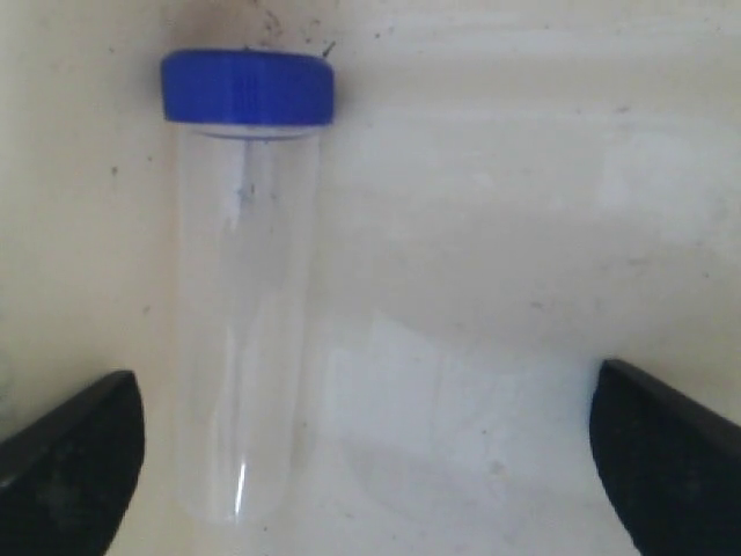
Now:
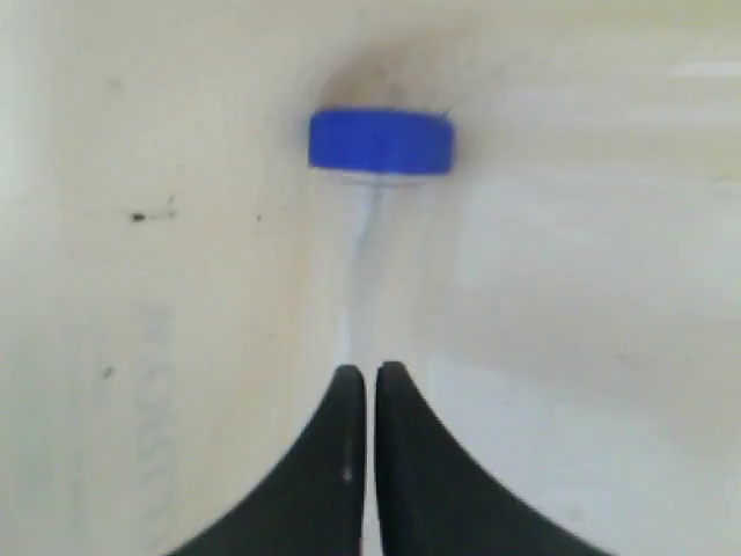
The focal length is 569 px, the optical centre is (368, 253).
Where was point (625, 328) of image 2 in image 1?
[635, 306]
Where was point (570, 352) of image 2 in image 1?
[568, 334]
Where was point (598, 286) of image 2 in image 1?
[604, 257]
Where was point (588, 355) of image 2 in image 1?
[589, 337]
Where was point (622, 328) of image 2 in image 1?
[631, 306]
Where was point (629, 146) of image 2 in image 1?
[650, 83]
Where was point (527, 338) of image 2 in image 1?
[517, 317]
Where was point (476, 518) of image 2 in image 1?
on the gripper
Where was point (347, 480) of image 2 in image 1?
on the gripper
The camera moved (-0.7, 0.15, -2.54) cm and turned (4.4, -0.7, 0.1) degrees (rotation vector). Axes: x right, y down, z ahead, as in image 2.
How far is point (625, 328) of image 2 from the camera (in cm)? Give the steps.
In image 1: (635, 306)
Lens distortion: small
Without the rotation = (635, 306) rotated by (-4.4, 0.7, -0.1) degrees = (646, 350)
Parallax in y = 350 - 328 = 22 px
Pixels from centre = 350 - 253 = 97 px
Depth = (focal length * move down - pixels from centre * move ahead) / parallax = (569 * 0.15 - 97 * (-2.54)) / 22 = (85.35 - (-246.38)) / 22 = 331.73 / 22 = 15.1 cm
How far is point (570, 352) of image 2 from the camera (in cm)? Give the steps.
In image 1: (568, 334)
Lens distortion: small
Without the rotation = (568, 334) rotated by (-4.4, 0.7, -0.1) degrees = (579, 379)
Parallax in y = 379 - 352 = 27 px
Pixels from centre = 379 - 253 = 126 px
Depth = (focal length * move down - pixels from centre * move ahead) / parallax = (569 * 0.15 - 126 * (-2.54)) / 27 = (85.35 - (-320.04)) / 27 = 405.39 / 27 = 15.0 cm
